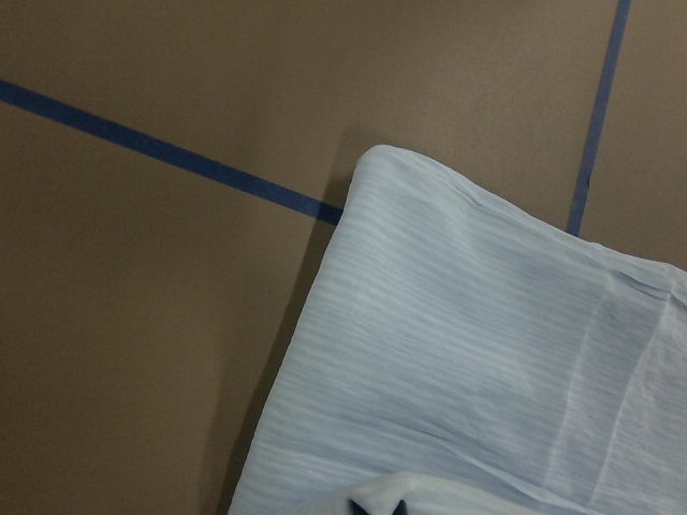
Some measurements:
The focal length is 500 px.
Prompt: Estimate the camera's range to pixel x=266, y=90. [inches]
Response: 10.7 inches

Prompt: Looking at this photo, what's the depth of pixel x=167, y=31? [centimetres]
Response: 26.1 centimetres

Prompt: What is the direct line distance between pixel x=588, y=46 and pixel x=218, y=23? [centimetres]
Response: 23.8 centimetres

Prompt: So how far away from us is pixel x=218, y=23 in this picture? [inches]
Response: 10.6 inches

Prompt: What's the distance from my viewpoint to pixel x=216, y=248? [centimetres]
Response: 25.9 centimetres

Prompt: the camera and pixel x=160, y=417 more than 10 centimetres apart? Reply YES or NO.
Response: YES

